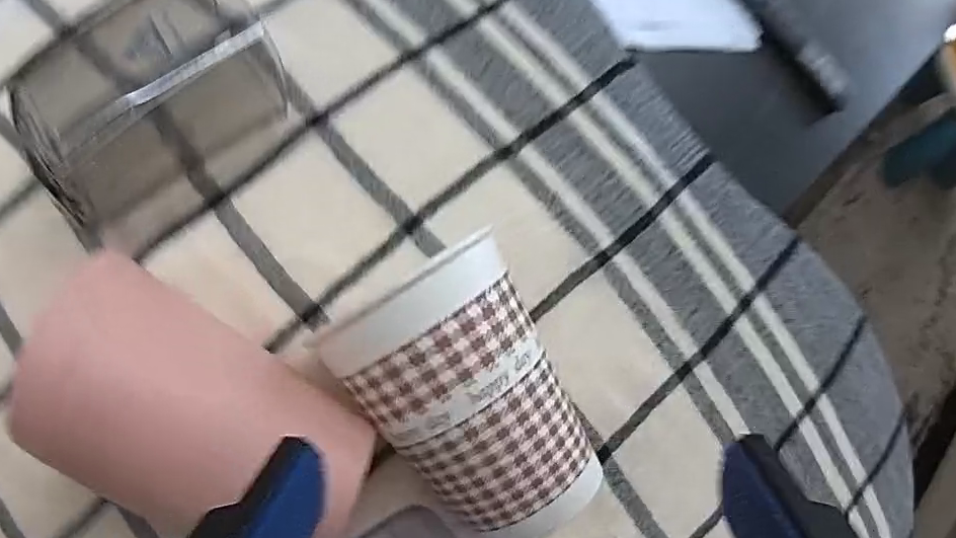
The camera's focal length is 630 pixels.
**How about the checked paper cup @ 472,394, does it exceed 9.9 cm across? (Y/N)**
N

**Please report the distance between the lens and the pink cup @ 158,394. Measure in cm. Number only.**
15

